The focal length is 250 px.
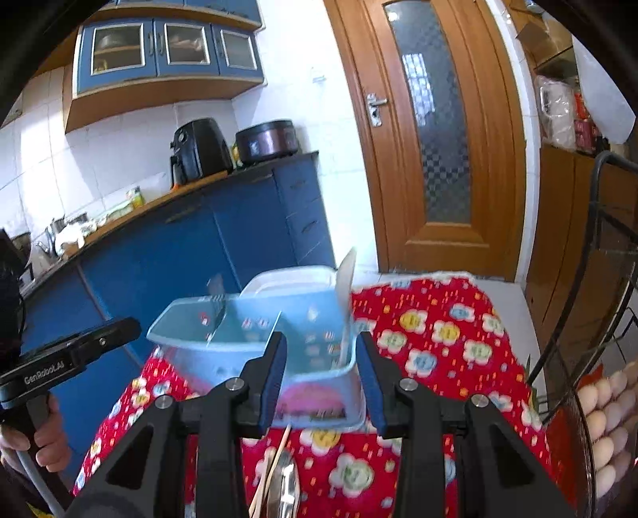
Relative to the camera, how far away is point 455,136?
91.1 centimetres

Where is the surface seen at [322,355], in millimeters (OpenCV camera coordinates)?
(3, 78, 235)

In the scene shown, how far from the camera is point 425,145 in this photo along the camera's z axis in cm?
100.6

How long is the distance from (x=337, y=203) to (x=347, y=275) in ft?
4.293

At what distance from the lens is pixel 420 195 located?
1.159m

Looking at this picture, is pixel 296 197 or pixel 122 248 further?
pixel 296 197

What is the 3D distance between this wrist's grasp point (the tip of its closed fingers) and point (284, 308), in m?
0.094

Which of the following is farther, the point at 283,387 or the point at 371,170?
the point at 371,170

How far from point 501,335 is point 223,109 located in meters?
1.737

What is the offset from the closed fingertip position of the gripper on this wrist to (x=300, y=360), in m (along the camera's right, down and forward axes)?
(-0.021, 0.050, 0.113)

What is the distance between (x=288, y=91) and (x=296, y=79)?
8.5cm

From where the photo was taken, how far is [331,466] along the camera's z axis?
0.174 m

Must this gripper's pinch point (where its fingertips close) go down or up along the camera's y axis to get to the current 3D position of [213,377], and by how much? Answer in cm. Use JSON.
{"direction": "down", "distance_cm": 5.1}

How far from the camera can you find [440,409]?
62 millimetres

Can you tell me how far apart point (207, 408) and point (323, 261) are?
56.09 inches

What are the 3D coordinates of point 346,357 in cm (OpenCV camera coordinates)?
(2.1, 6.3, 18.5)

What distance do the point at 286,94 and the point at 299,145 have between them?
0.339 m

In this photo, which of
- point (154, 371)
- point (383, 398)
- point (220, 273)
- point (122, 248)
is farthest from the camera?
point (220, 273)

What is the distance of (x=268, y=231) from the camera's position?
3.331 ft

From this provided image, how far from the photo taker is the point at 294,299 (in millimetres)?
210

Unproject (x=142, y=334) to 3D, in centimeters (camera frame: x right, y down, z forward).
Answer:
(-50.1, 16.1, 54.5)

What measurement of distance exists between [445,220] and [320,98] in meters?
0.950

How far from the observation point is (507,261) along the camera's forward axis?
107.6 centimetres

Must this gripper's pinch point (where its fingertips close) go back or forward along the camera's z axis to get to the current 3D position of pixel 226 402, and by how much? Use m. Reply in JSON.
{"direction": "back", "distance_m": 0.062}

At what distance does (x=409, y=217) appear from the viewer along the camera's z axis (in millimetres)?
1253

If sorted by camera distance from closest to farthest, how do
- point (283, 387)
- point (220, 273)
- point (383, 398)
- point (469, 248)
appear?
1. point (383, 398)
2. point (283, 387)
3. point (220, 273)
4. point (469, 248)

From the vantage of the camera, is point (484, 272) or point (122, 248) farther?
point (484, 272)
